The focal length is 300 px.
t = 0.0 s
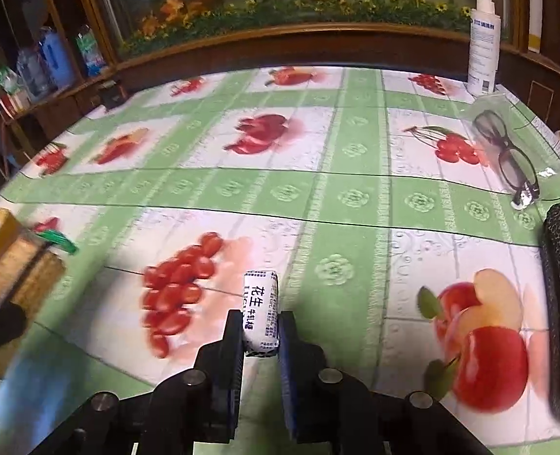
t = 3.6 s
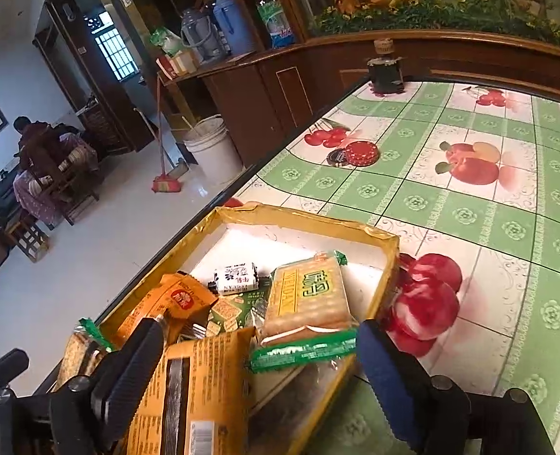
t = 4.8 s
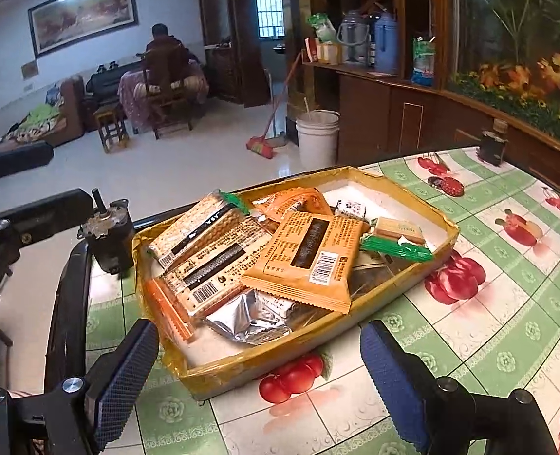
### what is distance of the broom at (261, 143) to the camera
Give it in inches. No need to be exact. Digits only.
93

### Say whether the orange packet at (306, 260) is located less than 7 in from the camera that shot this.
nope

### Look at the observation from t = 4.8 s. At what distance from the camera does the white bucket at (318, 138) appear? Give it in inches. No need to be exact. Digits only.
76

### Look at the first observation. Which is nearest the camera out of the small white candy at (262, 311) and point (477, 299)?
small white candy at (262, 311)

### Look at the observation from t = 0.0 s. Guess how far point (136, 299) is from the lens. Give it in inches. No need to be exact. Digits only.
7

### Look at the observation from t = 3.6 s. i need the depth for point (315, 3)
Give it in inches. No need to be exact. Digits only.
42

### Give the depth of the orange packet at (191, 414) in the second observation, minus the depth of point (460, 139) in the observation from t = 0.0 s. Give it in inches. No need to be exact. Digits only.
-6

